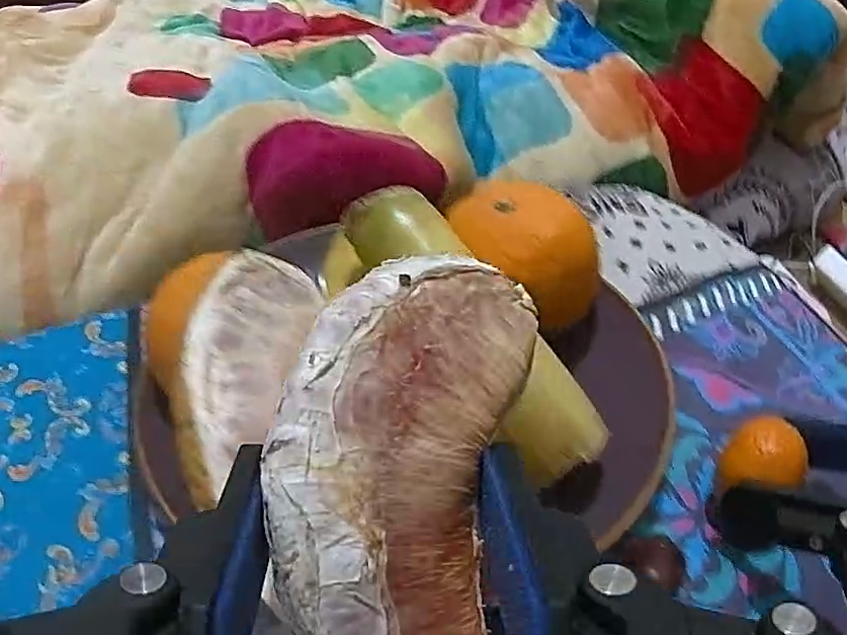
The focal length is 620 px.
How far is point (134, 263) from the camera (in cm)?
41.5
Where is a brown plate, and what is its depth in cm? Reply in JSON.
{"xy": [611, 351], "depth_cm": 23.2}
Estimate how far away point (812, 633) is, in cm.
5.8
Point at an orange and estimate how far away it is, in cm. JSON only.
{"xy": [521, 229], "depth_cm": 21.9}
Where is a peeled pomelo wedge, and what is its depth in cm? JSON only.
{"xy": [409, 370], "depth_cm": 11.3}
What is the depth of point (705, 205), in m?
0.595
